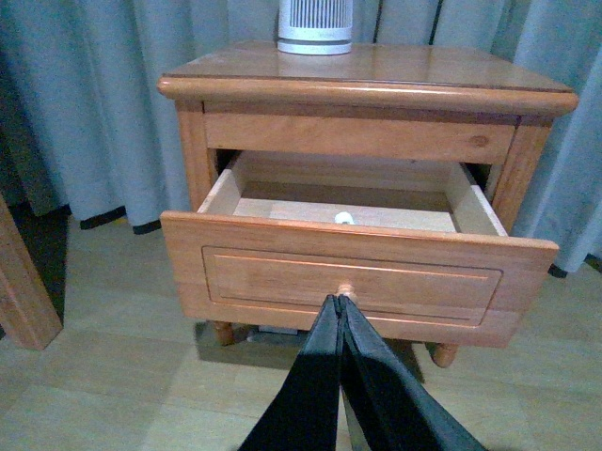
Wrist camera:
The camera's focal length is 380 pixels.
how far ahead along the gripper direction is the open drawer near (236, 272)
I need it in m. 0.241 m
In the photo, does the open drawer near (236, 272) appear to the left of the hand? yes
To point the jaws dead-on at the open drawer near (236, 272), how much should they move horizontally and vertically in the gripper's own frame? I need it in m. left by 0.076 m, then down by 0.165 m
